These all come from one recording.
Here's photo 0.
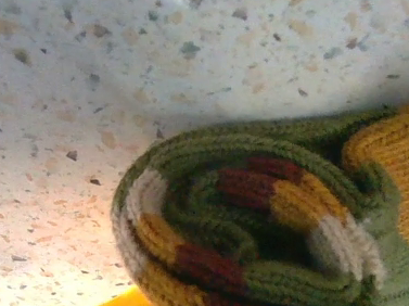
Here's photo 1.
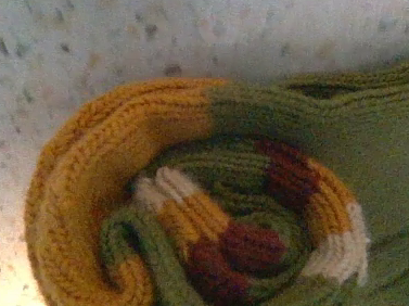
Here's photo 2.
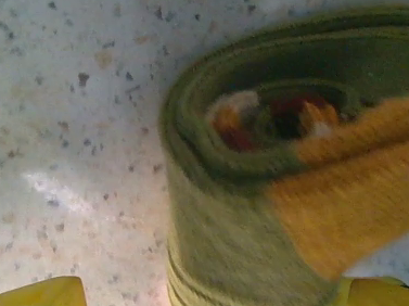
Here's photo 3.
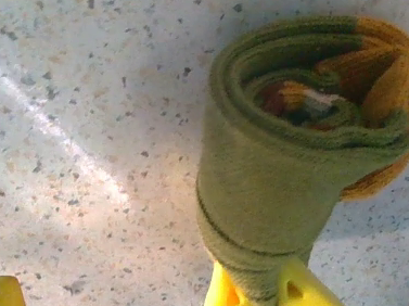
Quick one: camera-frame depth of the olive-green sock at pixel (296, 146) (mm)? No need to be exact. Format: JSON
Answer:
{"result_mm": 101}
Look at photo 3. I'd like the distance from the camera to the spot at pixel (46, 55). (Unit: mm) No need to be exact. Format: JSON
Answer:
{"result_mm": 129}
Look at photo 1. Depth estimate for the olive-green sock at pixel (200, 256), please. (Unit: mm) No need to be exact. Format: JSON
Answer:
{"result_mm": 69}
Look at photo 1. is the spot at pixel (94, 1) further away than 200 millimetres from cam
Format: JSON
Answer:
{"result": false}
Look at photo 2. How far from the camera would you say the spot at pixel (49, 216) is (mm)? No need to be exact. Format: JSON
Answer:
{"result_mm": 114}
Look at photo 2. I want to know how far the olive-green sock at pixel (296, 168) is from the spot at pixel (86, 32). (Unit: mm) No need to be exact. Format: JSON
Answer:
{"result_mm": 53}
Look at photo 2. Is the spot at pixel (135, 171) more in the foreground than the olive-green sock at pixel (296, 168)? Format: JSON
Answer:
{"result": false}
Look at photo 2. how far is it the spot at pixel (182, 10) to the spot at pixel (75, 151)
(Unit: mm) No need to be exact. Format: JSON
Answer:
{"result_mm": 43}
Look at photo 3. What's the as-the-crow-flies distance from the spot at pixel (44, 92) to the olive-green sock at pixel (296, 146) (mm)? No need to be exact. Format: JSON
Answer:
{"result_mm": 84}
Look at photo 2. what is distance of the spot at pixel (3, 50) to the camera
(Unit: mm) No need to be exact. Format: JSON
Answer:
{"result_mm": 86}
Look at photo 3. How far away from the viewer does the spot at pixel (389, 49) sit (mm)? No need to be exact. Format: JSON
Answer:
{"result_mm": 121}
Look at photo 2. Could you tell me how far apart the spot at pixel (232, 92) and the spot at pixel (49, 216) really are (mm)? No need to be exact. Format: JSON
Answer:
{"result_mm": 59}
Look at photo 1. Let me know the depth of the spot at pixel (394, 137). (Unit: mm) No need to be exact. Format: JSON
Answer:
{"result_mm": 87}
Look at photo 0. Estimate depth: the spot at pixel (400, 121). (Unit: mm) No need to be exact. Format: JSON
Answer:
{"result_mm": 73}
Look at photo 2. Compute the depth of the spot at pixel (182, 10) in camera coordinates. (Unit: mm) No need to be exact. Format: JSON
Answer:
{"result_mm": 95}
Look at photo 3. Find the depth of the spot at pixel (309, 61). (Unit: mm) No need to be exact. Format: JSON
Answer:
{"result_mm": 129}
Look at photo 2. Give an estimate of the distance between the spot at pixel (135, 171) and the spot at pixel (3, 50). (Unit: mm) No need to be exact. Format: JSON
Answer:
{"result_mm": 46}
